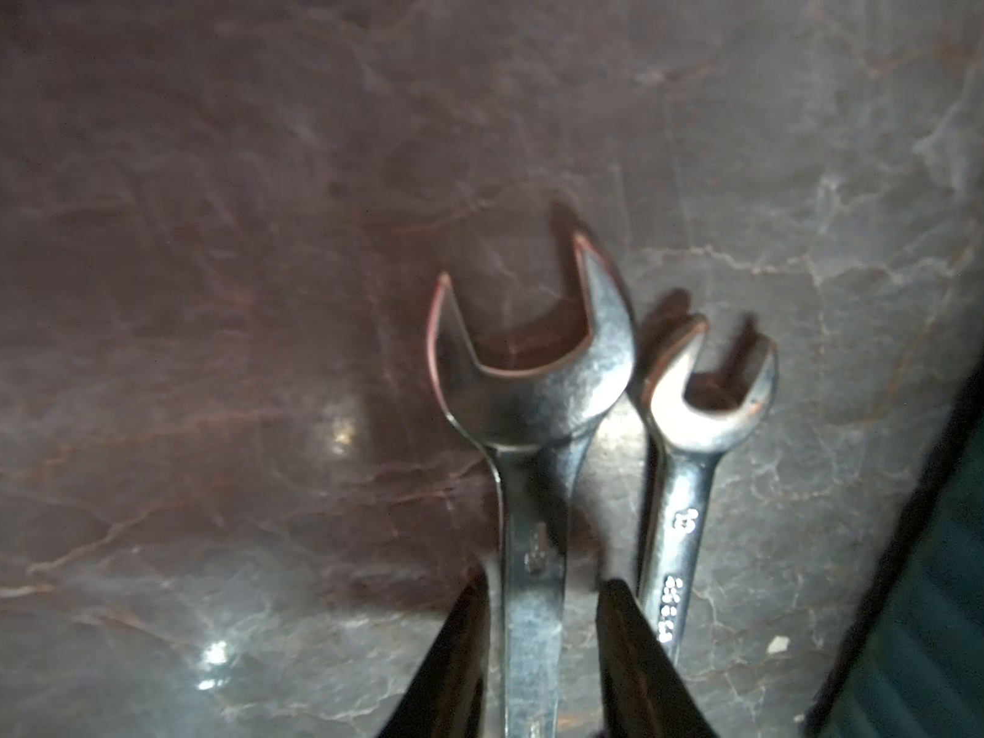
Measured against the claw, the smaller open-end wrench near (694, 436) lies right.
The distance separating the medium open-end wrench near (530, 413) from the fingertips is 0.048 m.
